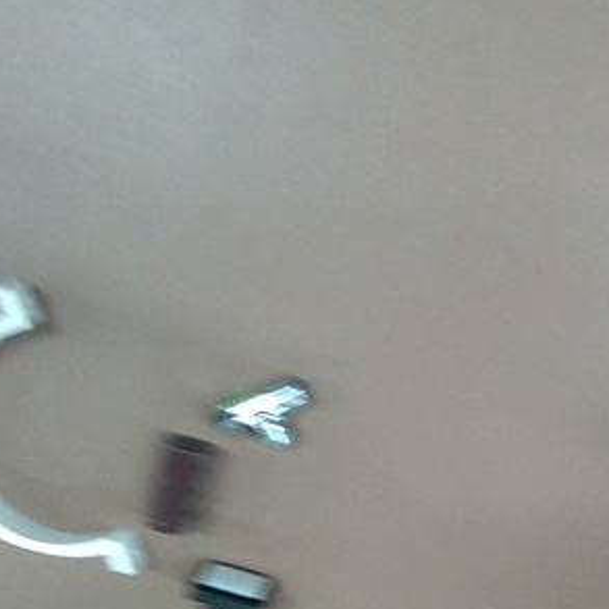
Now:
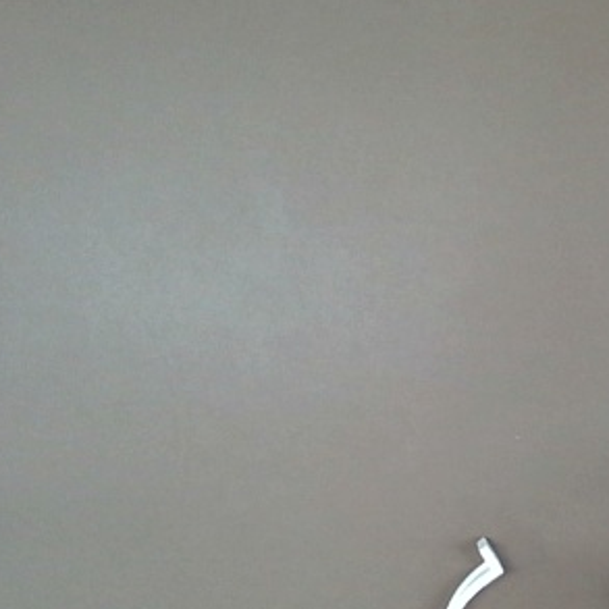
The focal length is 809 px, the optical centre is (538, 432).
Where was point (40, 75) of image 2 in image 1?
out of view
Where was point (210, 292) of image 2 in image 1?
out of view
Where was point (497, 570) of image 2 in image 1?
[20, 321]
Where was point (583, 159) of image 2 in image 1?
out of view
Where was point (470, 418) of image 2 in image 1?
[33, 129]
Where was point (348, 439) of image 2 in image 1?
out of view
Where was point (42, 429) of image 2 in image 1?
out of view
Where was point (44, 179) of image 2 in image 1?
out of view
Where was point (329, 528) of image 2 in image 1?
out of view
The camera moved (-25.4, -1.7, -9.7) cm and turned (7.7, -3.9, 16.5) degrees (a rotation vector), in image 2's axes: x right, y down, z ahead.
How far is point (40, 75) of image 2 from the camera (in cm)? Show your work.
Same point in image 1: out of view, so can't triangulate
Estimated depth: about 58.5 cm
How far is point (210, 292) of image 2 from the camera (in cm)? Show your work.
Same point in image 1: out of view, so can't triangulate
Estimated depth: about 60.4 cm
